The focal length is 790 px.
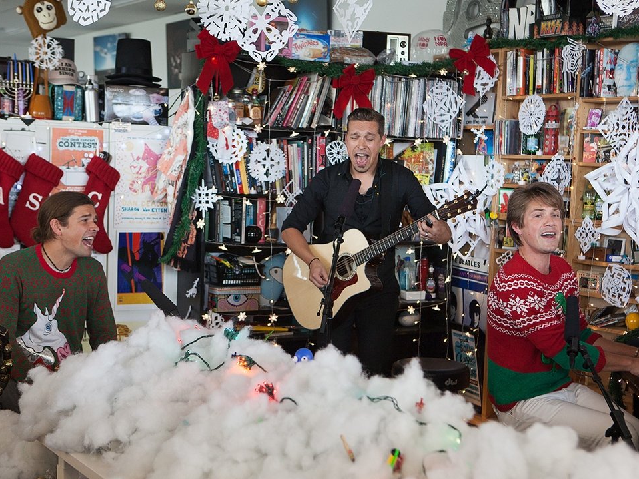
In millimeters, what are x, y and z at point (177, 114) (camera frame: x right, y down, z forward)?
(-769, -679, 4273)

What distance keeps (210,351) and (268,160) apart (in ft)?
8.34

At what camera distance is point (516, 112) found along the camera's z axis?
453 centimetres

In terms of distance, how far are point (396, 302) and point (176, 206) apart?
1388 millimetres

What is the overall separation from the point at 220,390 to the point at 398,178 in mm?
2148

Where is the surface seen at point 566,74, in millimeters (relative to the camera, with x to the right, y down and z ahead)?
(1323, -887, 4214)

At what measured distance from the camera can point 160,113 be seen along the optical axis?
14.2 ft

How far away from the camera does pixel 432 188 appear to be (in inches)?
183

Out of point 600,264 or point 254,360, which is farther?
point 600,264

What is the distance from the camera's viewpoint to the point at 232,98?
14.2 feet

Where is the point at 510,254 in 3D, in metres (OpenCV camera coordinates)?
(1.07, 0.09, 4.43)

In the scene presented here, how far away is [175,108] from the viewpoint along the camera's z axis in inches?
202

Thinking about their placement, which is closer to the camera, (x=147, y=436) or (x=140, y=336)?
(x=147, y=436)

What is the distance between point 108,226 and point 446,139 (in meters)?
2.01

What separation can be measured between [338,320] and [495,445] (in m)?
2.27

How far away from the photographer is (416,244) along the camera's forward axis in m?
4.72

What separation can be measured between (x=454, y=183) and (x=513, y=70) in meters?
0.72

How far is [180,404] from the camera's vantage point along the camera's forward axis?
1.69 meters

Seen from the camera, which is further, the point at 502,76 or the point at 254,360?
the point at 502,76

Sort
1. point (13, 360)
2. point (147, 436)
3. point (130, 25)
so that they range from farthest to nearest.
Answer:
point (130, 25) → point (13, 360) → point (147, 436)

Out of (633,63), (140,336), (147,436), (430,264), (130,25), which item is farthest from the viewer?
(130,25)

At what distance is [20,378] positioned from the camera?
263 cm

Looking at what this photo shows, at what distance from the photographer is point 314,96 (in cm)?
442
